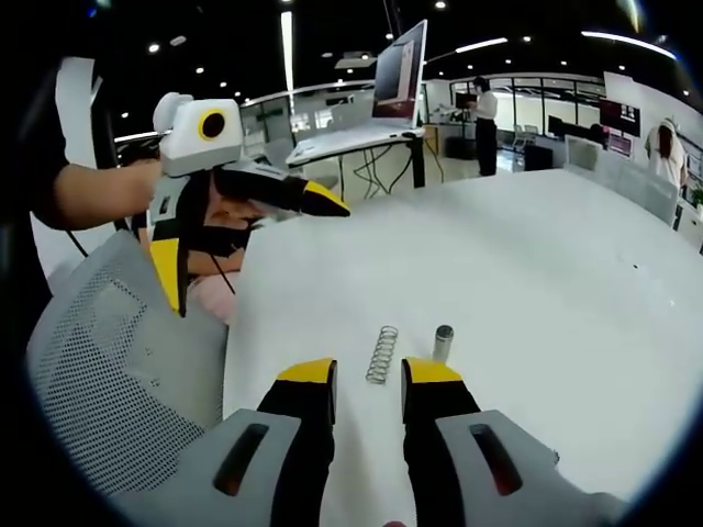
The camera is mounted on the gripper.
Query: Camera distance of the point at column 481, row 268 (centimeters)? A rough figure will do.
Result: It's roughly 26 cm from the lens.
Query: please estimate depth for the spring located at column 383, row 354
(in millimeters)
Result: It's roughly 187 mm from the lens.
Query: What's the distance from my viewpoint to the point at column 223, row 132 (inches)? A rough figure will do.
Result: Approximately 6 in.
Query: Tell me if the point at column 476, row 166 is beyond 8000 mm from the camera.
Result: no
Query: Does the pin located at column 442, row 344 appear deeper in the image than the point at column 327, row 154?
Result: no
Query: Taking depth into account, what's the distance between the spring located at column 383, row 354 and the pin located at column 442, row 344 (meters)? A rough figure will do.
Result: I'd say 0.07 m.
